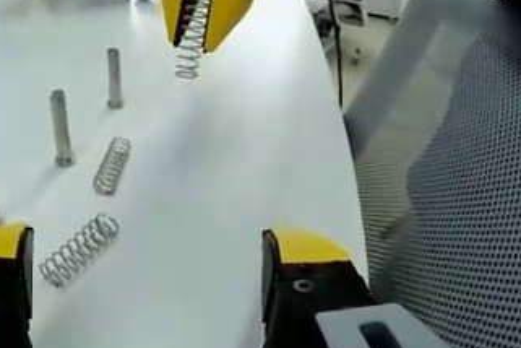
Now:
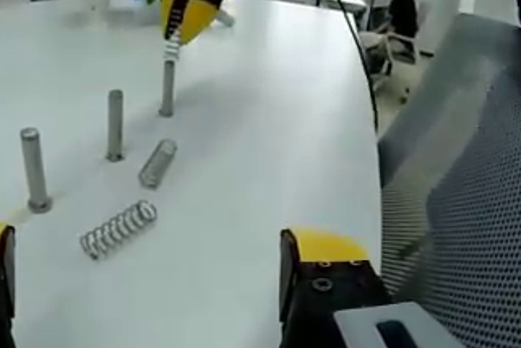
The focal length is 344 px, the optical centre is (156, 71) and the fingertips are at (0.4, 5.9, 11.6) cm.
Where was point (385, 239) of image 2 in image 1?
[364, 225]
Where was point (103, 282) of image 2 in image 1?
[72, 306]
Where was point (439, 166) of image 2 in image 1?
[411, 141]
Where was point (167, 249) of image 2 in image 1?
[134, 264]
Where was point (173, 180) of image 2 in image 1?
[131, 183]
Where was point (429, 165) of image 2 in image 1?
[400, 139]
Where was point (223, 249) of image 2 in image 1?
[194, 258]
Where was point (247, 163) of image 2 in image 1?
[208, 154]
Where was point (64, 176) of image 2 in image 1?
[13, 190]
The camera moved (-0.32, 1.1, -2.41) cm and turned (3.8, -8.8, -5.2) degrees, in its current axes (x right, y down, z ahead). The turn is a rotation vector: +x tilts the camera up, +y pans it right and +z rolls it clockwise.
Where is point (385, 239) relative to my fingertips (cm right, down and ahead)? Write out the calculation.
Match in image 1: (364, 225)
Lens distortion: too large to triangulate
Estimated depth ≈ 21.4 cm
Right of the camera ≈ 19.1 cm
Down from the camera ≈ 14.0 cm
Offset = (right, down, depth) - fingertips = (19.1, 14.0, 21.4) - (0.4, 5.9, 11.6) = (18.7, 8.1, 9.8) cm
Between the fingers? no
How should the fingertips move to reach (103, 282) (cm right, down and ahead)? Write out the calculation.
Match in image 1: (72, 306)
Lens distortion: too large to triangulate
Estimated depth ≈ 15.6 cm
Right of the camera ≈ -2.8 cm
Down from the camera ≈ 11.1 cm
Offset = (right, down, depth) - fingertips = (-2.8, 11.1, 15.6) - (0.4, 5.9, 11.6) = (-3.2, 5.2, 4.0) cm
Between the fingers? no
